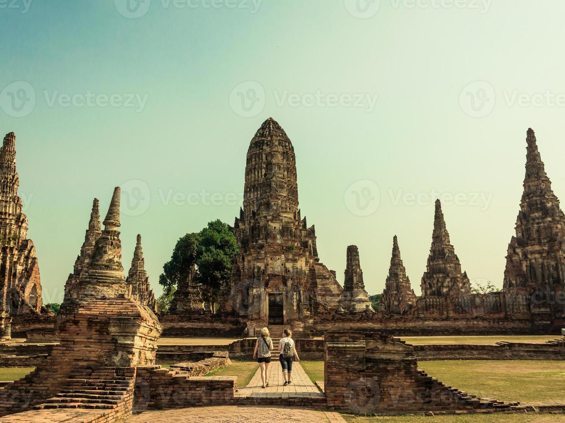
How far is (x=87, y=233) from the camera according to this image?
146 feet

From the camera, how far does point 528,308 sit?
3622 cm

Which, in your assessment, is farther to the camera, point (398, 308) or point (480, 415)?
point (398, 308)

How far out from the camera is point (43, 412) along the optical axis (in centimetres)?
701

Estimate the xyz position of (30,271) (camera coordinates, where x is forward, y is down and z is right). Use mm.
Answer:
(35340, 4567, -19226)

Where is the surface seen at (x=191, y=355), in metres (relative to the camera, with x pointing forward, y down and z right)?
(17.79, 5.53, -3.49)

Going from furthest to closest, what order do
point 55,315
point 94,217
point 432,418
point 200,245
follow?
point 200,245
point 94,217
point 55,315
point 432,418

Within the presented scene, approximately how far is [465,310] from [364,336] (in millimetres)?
34638

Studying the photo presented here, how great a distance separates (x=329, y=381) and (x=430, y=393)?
1.92 meters

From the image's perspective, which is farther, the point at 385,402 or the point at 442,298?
the point at 442,298

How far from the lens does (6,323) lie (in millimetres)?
26830

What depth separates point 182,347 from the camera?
20.3 metres

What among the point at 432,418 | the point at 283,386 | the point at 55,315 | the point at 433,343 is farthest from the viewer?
the point at 55,315

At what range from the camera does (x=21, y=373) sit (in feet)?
48.8

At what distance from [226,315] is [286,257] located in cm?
570

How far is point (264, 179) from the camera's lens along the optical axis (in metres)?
36.2

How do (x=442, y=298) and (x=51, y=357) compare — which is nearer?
(x=51, y=357)

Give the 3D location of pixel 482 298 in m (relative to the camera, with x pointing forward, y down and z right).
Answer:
(41.15, 7.65, 17.53)

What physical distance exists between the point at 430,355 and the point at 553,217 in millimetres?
25638

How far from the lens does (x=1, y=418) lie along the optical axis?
647 centimetres

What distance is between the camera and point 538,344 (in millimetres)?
20570

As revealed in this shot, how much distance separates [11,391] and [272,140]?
33099 mm

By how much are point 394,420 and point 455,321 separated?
27193 millimetres
